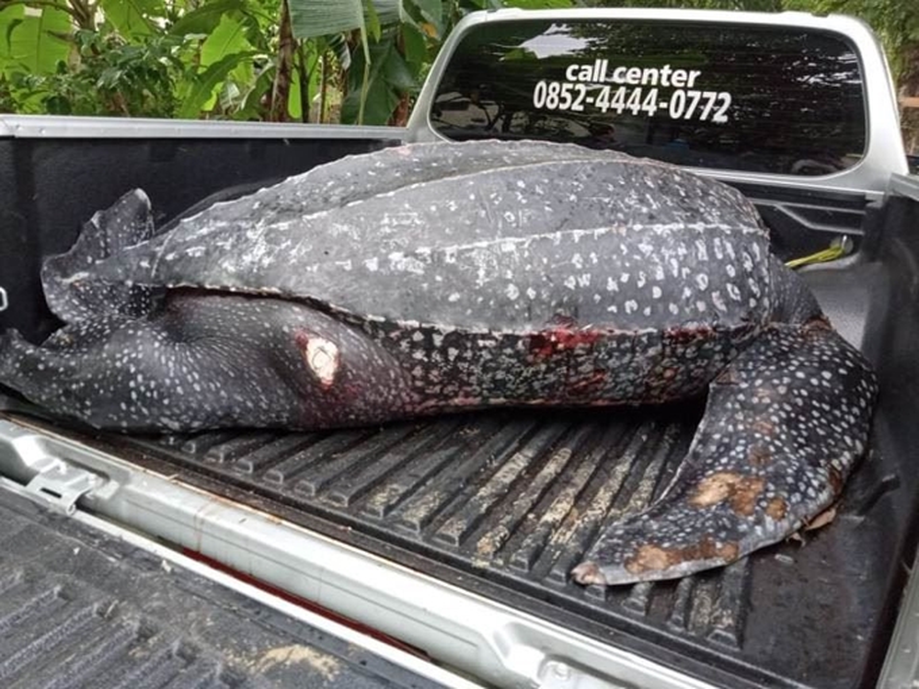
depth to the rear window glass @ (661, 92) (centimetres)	323.7
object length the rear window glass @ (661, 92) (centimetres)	126.0
